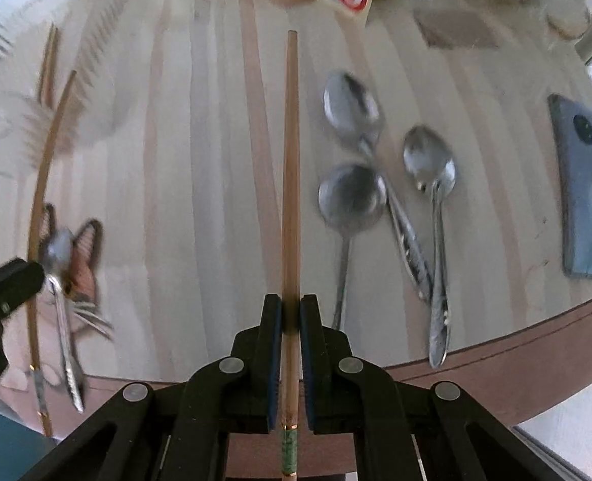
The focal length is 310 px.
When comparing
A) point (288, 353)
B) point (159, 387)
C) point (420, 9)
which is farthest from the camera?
point (420, 9)

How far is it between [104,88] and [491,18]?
37.2 centimetres

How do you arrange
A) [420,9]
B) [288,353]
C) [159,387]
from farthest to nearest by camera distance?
[420,9], [159,387], [288,353]

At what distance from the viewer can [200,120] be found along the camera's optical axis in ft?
0.66

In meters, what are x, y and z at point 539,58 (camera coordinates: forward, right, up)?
(0.192, 0.235, 0.169)

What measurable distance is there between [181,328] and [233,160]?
0.11m

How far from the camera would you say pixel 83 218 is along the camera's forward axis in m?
0.20

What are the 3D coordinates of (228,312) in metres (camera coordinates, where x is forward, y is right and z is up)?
(0.179, -0.040, -0.043)

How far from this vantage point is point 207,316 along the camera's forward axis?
17.9cm

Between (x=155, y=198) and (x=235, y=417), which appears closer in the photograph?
(x=235, y=417)

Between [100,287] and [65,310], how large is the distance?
0.04 m

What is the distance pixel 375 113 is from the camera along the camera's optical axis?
0.630 feet

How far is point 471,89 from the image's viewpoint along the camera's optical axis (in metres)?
0.19

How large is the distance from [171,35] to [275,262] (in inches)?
8.78

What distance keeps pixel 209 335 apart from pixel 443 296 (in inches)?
5.57

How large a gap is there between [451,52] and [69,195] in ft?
1.09

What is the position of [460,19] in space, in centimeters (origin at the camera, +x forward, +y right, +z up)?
(20.1, 15.0, 19.6)

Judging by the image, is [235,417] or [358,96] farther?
[358,96]

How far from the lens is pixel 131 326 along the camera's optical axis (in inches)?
7.16

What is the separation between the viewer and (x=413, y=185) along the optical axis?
182 mm

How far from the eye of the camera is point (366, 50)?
20.2cm

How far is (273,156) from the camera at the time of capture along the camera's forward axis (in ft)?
0.63
